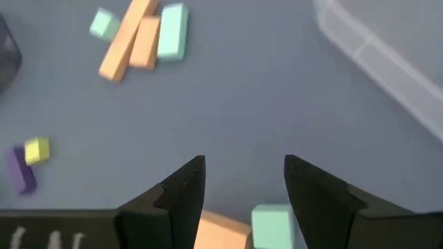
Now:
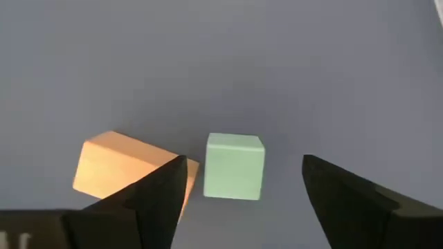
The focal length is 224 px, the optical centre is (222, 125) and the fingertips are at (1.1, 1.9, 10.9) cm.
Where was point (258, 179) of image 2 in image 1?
[288, 236]
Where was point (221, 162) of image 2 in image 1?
[263, 225]
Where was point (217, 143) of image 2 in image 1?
[259, 210]
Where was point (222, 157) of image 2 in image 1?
[263, 220]
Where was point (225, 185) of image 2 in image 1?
[268, 242]
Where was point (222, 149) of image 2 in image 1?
[262, 214]
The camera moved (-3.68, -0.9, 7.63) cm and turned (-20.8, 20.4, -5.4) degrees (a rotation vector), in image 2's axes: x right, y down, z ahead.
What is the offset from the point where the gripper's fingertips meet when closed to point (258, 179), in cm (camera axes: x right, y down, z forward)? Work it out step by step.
Match in image 1: (288, 236)
Lens distortion: small
Without the rotation = (288, 236) rotated by (20.8, -20.4, 5.4) degrees = (198, 146)
Disparity in x = 198 - 258 = -60 px
Pixels from centre = 198 - 222 = -24 px
Depth = (focal length * move right - pixels from centre * move ahead) / disparity = (224 * (-3.68) - (-24) * 7.63) / (-60) = (-824.32 - (-183.12)) / (-60) = -641.2 / (-60) = 10.7 cm
Right of the camera = (x - centre x) * depth / focal length = (258 - 222) * 10.7 / 224 = 1.7 cm
Down from the camera = (y - centre y) * depth / focal length = (179 - 125) * 10.7 / 224 = 2.6 cm
From the fingertips = (right, down, depth) - fingertips = (1.7, 2.6, 10.7) - (1.1, 1.9, 10.9) = (0.6, 0.7, -0.2) cm
Is that point where the fingertips would close? yes
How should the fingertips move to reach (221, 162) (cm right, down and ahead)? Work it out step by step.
Match in image 1: (263, 225)
Lens distortion: small
Without the rotation = (263, 225) rotated by (20.8, -20.4, 5.4) degrees = (176, 137)
Disparity in x = 176 - 221 = -45 px
Pixels from centre = 176 - 222 = -46 px
Depth = (focal length * move right - pixels from centre * move ahead) / disparity = (224 * (-3.68) - (-46) * 7.63) / (-45) = (-824.32 - (-350.98)) / (-45) = -473.34 / (-45) = 10.5 cm
Right of the camera = (x - centre x) * depth / focal length = (221 - 222) * 10.5 / 224 = 0.0 cm
Down from the camera = (y - centre y) * depth / focal length = (162 - 125) * 10.5 / 224 = 1.7 cm
From the fingertips = (right, down, depth) - fingertips = (0.0, 1.7, 10.5) - (1.1, 1.9, 10.9) = (-1.1, -0.2, -0.4) cm
Is that point where the fingertips would close? yes
